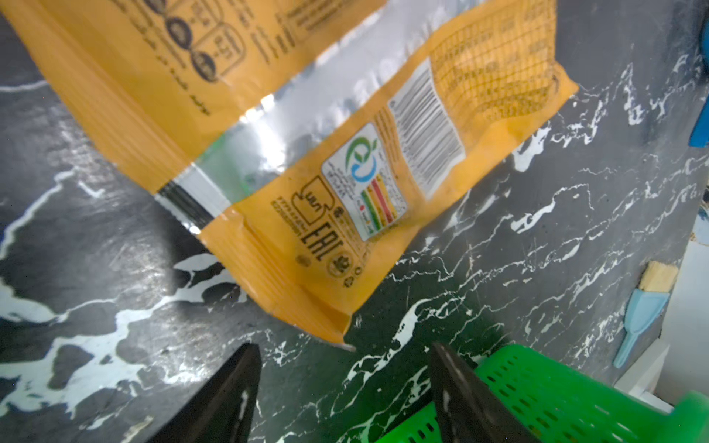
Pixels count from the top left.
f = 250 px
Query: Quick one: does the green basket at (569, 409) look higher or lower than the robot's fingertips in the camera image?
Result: lower
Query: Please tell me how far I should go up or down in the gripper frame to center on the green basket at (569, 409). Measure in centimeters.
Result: down 7.3 centimeters
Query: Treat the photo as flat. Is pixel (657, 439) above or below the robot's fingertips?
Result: below
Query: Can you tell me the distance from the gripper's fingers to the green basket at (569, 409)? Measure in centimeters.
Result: 15.2 centimeters
